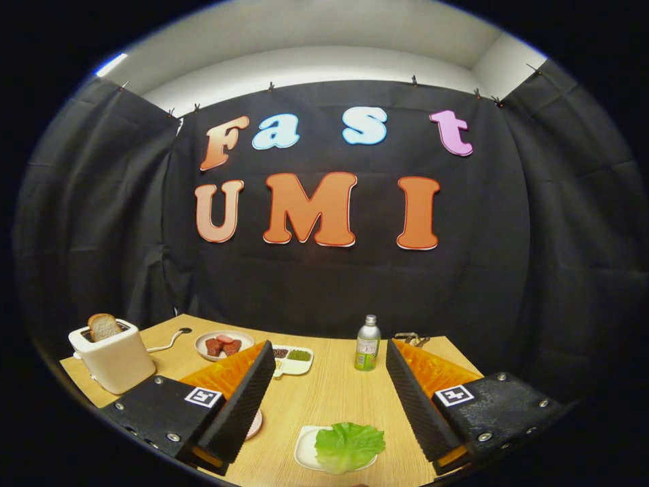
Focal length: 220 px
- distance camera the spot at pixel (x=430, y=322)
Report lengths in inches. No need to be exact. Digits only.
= 31
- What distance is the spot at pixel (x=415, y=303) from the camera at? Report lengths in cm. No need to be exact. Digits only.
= 79
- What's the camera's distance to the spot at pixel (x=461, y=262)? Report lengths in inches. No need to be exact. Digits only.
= 30
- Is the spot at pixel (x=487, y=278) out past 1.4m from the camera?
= No
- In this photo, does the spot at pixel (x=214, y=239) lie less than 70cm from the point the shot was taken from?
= No
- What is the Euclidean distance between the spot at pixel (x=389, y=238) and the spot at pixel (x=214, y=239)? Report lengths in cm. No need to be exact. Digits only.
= 79
